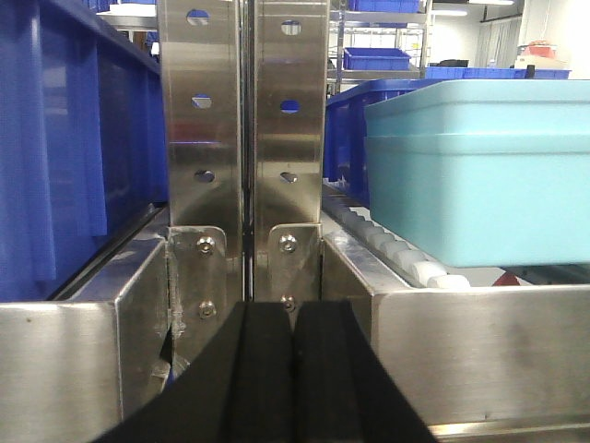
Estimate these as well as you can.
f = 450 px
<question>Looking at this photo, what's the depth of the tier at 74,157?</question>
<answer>29.4 centimeters.</answer>
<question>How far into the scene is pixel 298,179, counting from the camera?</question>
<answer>30.6 centimeters.</answer>
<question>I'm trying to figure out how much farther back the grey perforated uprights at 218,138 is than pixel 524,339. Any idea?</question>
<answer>7.5 centimeters.</answer>
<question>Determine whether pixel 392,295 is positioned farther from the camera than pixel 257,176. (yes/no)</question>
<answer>No.</answer>
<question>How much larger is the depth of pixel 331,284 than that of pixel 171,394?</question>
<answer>22.1 centimeters.</answer>
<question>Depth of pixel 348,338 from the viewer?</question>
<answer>9.2 centimeters.</answer>
